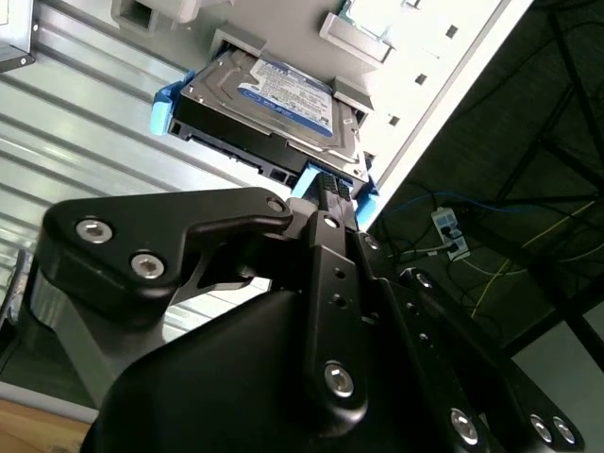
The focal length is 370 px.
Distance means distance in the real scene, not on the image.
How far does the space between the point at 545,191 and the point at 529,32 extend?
508 mm

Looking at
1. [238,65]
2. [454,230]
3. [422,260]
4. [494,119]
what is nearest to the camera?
[238,65]

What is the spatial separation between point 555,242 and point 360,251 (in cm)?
154.7

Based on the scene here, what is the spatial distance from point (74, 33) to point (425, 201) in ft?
3.893

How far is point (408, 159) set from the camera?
34.8cm

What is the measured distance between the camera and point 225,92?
0.624 feet

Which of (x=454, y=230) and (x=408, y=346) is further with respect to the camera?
(x=454, y=230)

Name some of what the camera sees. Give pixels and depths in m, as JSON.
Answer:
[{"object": "disk", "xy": [284, 90], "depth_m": 0.238}, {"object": "grey holder", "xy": [284, 28], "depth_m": 0.284}, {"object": "ribbed metal table", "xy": [95, 124], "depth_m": 0.342}, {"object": "power strip", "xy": [452, 231], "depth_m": 1.338}]

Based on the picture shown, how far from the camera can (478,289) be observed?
4.860ft

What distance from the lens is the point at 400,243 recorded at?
140.8 centimetres

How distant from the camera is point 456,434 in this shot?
64mm

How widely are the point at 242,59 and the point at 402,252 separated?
127.4 cm

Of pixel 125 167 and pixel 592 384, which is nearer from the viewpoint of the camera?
pixel 125 167

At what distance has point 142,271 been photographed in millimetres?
70

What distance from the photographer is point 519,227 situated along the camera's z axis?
4.353ft

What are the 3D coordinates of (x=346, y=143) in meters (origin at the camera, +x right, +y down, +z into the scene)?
(0.026, -0.046, 0.214)

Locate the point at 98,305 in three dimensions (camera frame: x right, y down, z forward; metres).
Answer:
(-0.038, 0.015, 0.070)

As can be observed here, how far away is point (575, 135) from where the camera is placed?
3.761 feet
